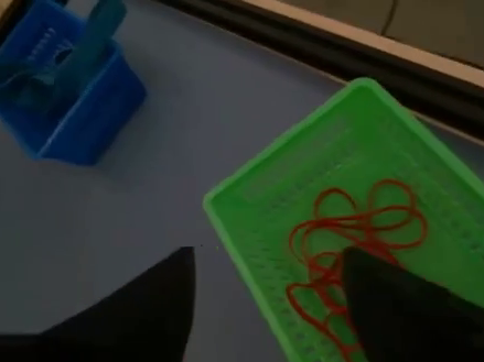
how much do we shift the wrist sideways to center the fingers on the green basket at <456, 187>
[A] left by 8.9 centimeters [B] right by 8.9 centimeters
[B] right by 8.9 centimeters
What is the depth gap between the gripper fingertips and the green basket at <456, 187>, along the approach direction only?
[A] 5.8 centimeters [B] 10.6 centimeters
[A] 5.8 centimeters
